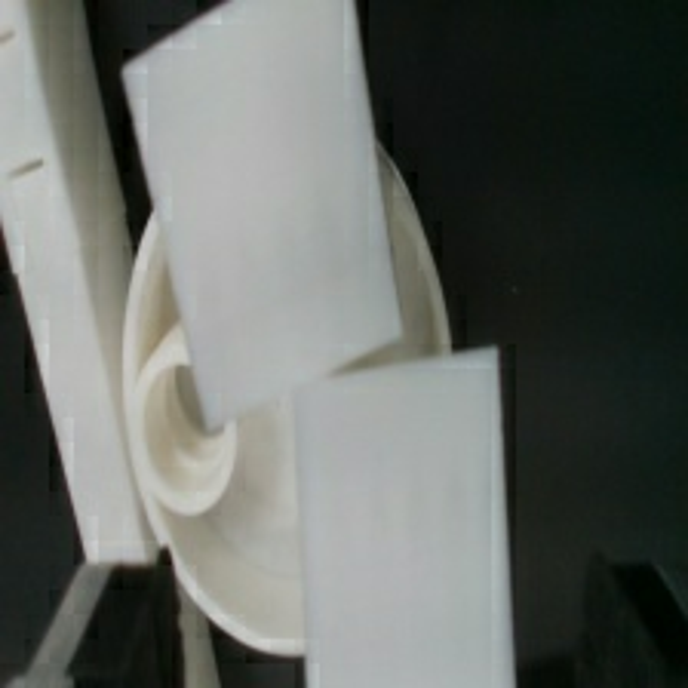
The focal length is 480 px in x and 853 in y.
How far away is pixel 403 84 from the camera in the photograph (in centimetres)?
15.8

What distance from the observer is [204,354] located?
0.08 metres

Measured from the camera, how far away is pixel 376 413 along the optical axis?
0.08m

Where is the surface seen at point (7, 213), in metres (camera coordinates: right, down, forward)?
(-0.097, -0.020, 0.139)

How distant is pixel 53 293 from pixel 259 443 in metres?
0.07

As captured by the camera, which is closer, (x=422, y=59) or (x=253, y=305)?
(x=253, y=305)

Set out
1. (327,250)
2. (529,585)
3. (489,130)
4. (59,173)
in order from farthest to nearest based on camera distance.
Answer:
(529,585) → (489,130) → (59,173) → (327,250)

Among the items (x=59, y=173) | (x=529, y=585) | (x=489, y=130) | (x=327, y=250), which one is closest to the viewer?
(x=327, y=250)

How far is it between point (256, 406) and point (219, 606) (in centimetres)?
9.3

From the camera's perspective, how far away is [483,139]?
160 millimetres

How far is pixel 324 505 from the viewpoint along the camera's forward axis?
3.09 inches

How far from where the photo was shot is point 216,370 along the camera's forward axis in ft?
0.26

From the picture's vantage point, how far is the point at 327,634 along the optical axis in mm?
78

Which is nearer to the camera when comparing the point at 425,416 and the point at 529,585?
the point at 425,416

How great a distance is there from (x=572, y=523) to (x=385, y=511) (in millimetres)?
134

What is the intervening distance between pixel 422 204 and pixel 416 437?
9.2 centimetres

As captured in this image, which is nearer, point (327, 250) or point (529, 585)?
point (327, 250)

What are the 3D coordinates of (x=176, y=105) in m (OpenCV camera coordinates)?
(-0.026, -0.020, 0.074)

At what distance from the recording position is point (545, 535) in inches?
7.34

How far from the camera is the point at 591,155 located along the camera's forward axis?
16.0 centimetres

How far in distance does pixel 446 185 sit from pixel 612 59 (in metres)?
0.06

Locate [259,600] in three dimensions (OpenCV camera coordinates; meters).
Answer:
(-0.031, 0.050, 0.166)

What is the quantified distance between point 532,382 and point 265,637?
106 millimetres
